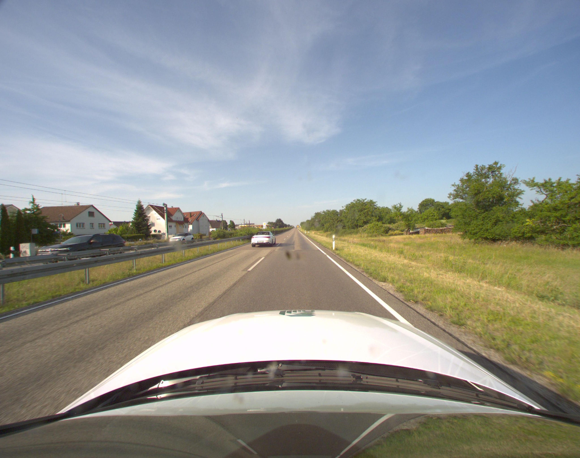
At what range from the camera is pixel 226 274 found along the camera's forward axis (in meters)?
7.60

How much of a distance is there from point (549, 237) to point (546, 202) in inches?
86.6

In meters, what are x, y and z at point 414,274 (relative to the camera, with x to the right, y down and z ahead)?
(4.03, 1.56, 7.27)

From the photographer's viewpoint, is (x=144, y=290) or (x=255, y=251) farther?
(x=255, y=251)

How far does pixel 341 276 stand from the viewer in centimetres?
700

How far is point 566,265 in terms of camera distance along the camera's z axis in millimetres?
10331

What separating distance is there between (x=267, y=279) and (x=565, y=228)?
18960mm

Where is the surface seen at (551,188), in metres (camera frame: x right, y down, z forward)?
(16.26, -2.45, 13.74)

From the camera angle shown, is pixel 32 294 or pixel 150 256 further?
pixel 150 256

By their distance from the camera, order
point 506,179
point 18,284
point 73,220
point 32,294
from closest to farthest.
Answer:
point 32,294 < point 18,284 < point 506,179 < point 73,220

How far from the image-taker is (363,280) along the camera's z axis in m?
6.31

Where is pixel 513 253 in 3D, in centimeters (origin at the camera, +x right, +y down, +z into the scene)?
(1364, 159, 1346)

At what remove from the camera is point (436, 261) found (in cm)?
1085

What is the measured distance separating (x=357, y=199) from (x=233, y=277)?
63.2m

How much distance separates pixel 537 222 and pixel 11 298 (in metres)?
23.5

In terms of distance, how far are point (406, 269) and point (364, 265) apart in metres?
1.55

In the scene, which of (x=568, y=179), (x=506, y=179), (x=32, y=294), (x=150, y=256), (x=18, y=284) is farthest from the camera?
(x=506, y=179)

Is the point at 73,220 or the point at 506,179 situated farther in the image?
the point at 73,220

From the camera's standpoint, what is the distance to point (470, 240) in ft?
68.5

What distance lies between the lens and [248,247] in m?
19.2

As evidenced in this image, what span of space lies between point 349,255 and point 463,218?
14.6m

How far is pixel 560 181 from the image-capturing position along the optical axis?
45.0 feet

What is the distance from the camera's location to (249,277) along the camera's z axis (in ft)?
23.1
